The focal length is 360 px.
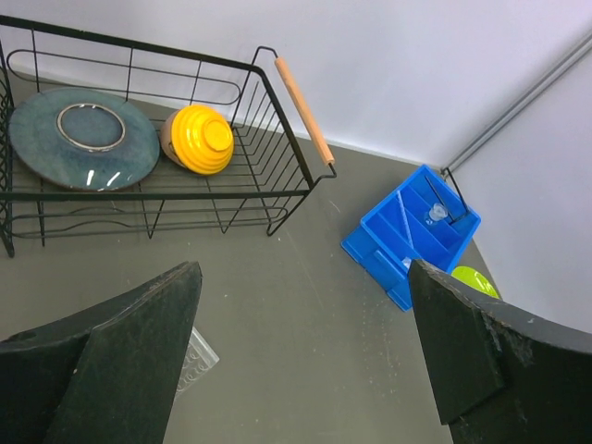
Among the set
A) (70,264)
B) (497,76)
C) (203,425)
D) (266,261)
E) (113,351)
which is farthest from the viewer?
(497,76)

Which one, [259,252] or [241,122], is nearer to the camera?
[259,252]

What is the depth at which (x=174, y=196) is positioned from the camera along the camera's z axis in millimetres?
464

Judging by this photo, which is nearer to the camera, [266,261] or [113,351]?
[113,351]

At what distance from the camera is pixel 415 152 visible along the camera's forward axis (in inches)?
41.69

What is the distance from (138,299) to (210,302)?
47.6 cm

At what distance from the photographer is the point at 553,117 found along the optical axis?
34.67 inches

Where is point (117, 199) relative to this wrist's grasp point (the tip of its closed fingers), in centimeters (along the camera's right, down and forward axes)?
(-22.4, -4.8, 28.8)

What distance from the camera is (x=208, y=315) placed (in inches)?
21.38

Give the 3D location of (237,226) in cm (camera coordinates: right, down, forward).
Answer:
(-11.5, 0.6, 65.9)

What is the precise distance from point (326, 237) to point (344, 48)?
394 mm

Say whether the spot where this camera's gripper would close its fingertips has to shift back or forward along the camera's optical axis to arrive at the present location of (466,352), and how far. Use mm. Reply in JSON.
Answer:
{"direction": "back", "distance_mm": 54}

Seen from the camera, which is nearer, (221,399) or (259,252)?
(221,399)

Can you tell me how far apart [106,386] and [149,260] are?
1.667ft

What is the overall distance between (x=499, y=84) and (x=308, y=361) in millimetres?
821

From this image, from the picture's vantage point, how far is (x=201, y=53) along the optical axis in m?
0.70

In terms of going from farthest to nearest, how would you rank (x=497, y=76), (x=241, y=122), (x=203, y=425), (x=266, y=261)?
(x=497, y=76), (x=241, y=122), (x=266, y=261), (x=203, y=425)

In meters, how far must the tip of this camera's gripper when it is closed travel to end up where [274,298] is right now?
0.47

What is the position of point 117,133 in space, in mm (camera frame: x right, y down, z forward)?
(-294, -143, 578)

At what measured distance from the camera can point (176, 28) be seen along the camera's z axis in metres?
0.66

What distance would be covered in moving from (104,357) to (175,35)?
28.60 inches

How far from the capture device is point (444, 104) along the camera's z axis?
926mm

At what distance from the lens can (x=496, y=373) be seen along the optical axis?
8.0 centimetres

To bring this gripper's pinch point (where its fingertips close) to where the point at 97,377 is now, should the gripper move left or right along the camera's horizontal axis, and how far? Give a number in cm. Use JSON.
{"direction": "left", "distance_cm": 4.5}

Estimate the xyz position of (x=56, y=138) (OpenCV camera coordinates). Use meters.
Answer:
(-0.361, -0.125, 0.529)

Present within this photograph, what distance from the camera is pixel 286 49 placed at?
728 mm

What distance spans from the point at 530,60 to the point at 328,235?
65.4 centimetres
